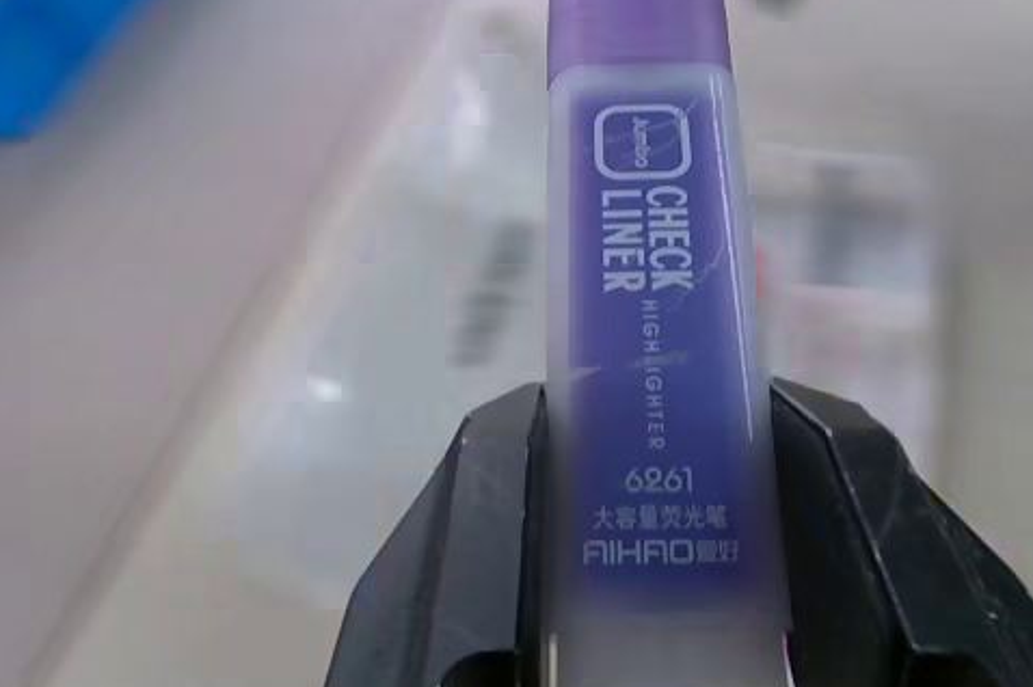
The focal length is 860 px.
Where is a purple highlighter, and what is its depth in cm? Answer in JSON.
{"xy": [666, 551], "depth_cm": 8.1}
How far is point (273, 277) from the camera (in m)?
0.325
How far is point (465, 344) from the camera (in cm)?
28.6
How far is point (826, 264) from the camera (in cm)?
27.8
